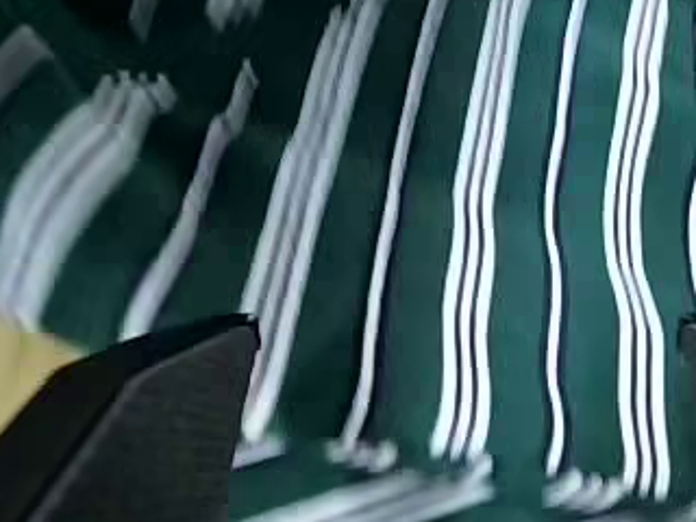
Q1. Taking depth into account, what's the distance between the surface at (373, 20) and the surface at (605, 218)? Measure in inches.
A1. around 2.9 inches

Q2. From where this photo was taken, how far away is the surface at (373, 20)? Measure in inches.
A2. around 6.5 inches

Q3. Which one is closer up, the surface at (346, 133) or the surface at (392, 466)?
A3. the surface at (392, 466)

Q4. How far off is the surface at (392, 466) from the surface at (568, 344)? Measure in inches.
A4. around 1.8 inches

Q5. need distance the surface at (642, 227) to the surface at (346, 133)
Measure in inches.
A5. around 2.9 inches

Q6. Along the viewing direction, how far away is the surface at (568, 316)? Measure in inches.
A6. around 5.6 inches

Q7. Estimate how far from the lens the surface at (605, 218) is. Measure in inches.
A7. around 5.9 inches

